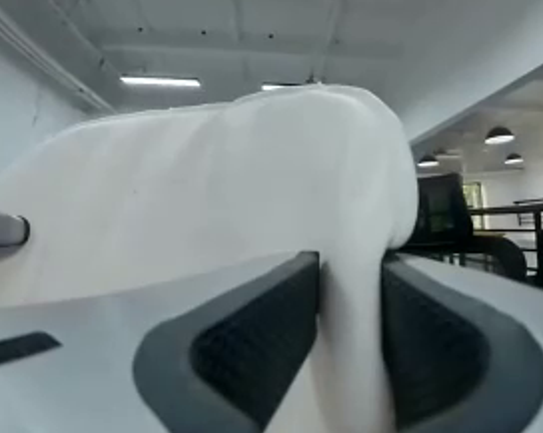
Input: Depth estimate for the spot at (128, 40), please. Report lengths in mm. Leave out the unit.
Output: 4362
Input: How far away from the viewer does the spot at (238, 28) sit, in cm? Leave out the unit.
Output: 397.8
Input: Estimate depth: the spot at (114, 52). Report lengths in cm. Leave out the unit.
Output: 471.3
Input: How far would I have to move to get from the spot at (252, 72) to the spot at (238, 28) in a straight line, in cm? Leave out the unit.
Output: 117.8
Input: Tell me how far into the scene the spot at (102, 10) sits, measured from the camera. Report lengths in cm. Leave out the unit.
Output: 368.8
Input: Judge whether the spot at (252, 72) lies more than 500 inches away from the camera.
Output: No.
